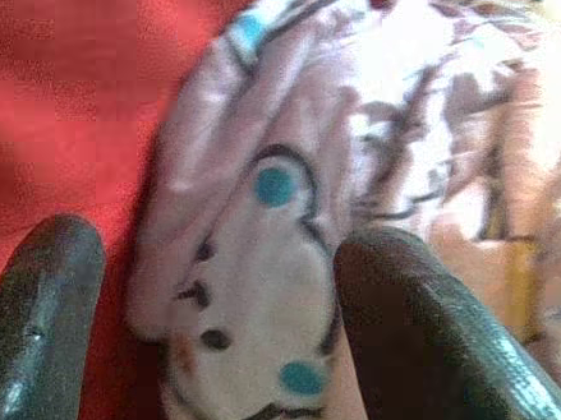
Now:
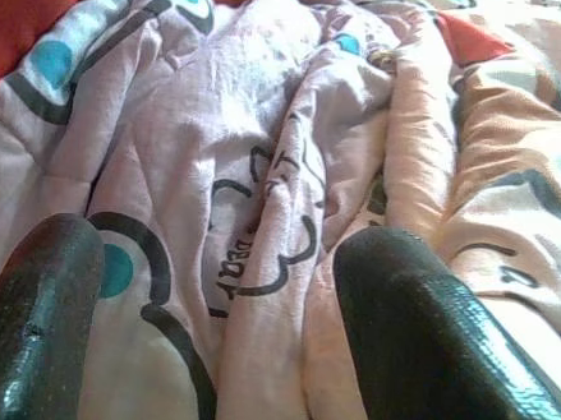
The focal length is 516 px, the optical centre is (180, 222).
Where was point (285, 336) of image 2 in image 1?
hidden
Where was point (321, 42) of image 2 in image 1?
[453, 42]
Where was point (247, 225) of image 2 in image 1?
[384, 170]
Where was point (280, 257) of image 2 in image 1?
[408, 196]
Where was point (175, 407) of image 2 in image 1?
[313, 298]
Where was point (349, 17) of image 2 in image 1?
[476, 26]
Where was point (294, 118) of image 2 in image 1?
[427, 95]
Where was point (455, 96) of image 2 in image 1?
out of view
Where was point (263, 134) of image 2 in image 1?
[403, 104]
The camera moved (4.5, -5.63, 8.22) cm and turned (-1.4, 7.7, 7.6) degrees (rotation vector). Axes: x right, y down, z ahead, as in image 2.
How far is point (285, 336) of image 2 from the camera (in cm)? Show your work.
Same point in image 1: hidden, so can't triangulate
Depth: about 22.8 cm
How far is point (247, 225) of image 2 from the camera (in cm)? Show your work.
Same point in image 1: (384, 170)
Lens distortion: small
Corrected for the turn = (384, 170) rotated by (1.4, -7.7, -7.6) degrees = (299, 139)
Shift in y = 139 - 225 = -86 px
Pixels from centre = 139 - 222 = -83 px
Depth = (focal length * move down - pixels from centre * move ahead) / shift = (516 * (-5.63) - (-83) * 8.22) / (-86) = (-2905.08 - (-682.26)) / (-86) = -2222.82 / (-86) = 25.8 cm
